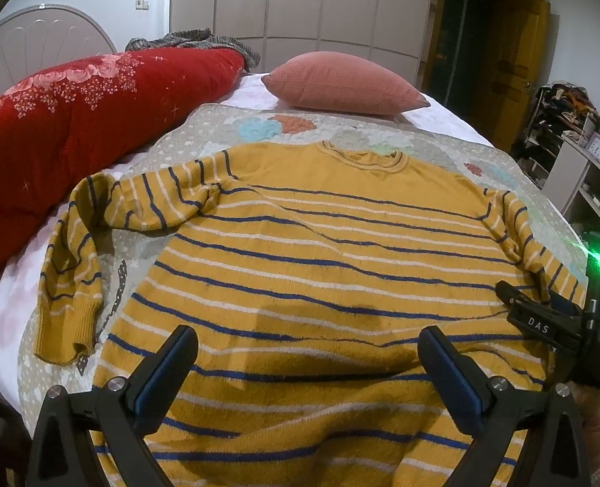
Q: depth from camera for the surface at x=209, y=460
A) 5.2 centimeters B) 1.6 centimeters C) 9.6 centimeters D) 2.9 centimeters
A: C) 9.6 centimeters
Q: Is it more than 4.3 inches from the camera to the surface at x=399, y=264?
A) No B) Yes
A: B) Yes
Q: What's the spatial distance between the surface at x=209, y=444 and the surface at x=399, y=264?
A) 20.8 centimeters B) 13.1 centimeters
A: A) 20.8 centimeters
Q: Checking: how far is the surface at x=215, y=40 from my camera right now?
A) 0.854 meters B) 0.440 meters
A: A) 0.854 meters
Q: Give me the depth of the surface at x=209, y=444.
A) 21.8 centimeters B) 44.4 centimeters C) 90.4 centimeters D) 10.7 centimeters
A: D) 10.7 centimeters
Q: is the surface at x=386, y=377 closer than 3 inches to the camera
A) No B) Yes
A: A) No
